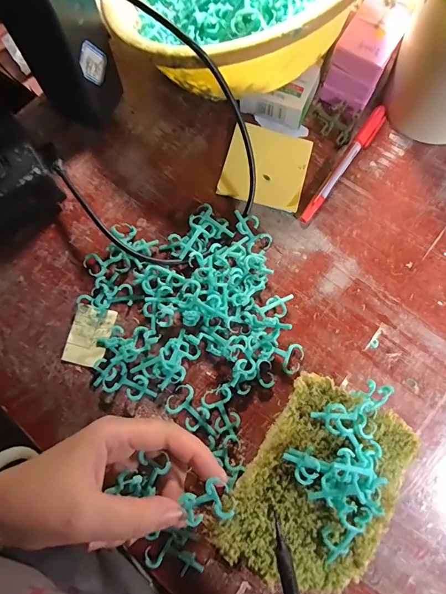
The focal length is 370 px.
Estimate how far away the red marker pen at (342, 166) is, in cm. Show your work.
Opposite edges: (384, 107), (305, 223)
Physical size parallel to the image plane ≈ 12.9 cm
Apparent size = √((384 − 305)² + (223 − 107)²) = 140 px
Depth = focal length × physical size / apparent size = 370 × 12.9 / 140 = 34.1 cm
